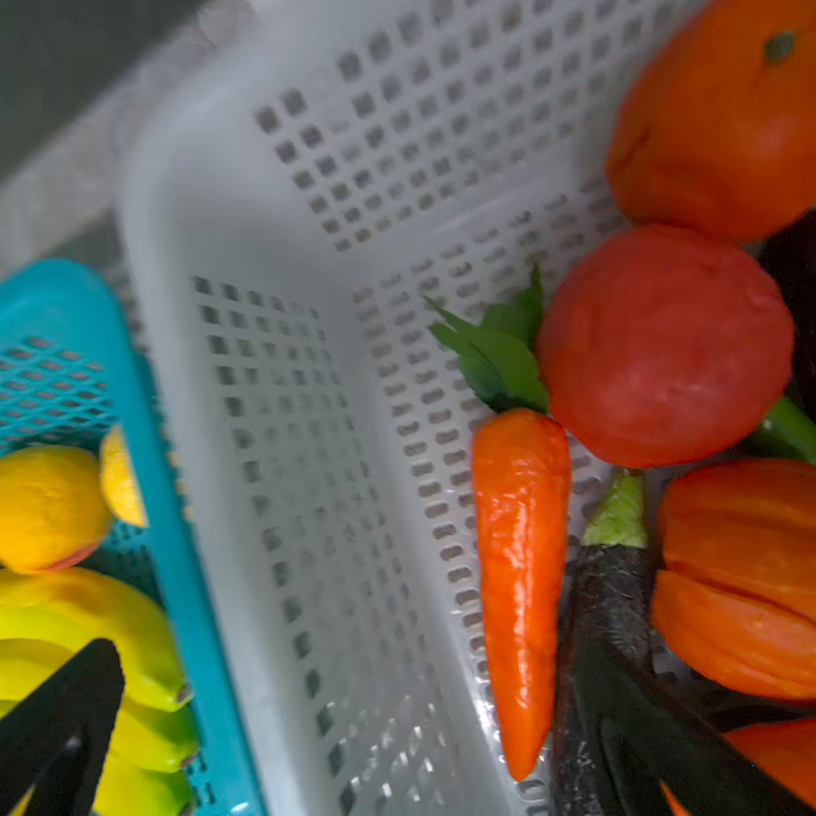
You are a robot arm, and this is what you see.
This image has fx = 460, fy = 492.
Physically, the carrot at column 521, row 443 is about 0.125 meters in length.
